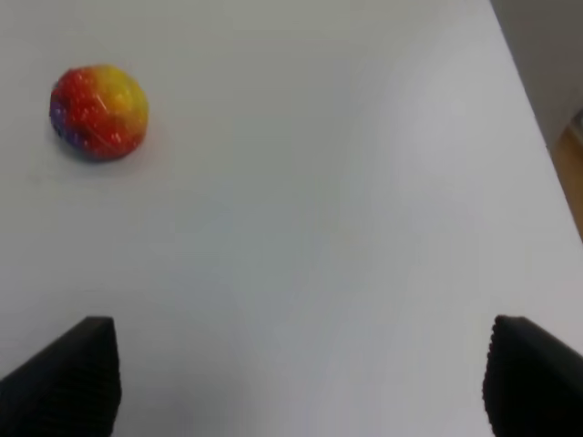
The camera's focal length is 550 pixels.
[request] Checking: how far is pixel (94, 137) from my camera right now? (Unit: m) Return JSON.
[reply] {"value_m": 0.376}
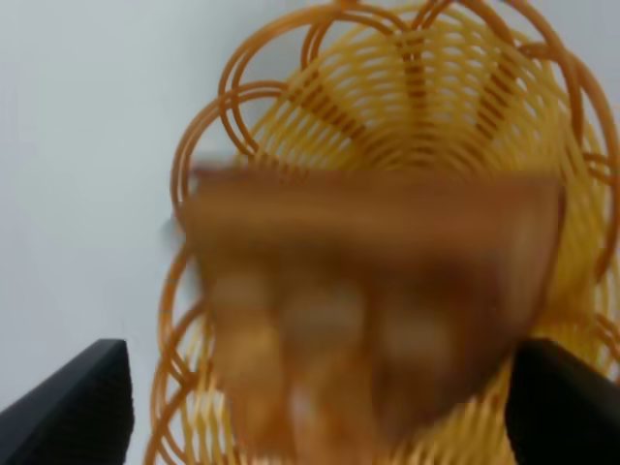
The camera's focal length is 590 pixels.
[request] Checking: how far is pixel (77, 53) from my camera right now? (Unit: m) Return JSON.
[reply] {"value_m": 0.201}
